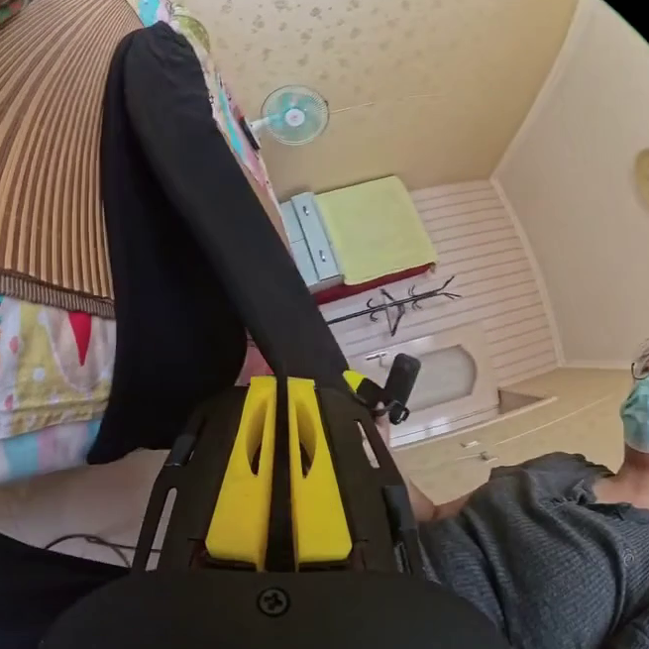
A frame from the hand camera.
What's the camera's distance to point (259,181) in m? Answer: Approx. 1.20 m
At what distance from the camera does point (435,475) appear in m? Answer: Approx. 1.19 m
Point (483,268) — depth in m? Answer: Approx. 2.64 m
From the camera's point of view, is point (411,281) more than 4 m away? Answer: Nope
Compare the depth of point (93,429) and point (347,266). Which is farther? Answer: Point (347,266)
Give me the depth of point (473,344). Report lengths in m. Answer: Approx. 2.53 m
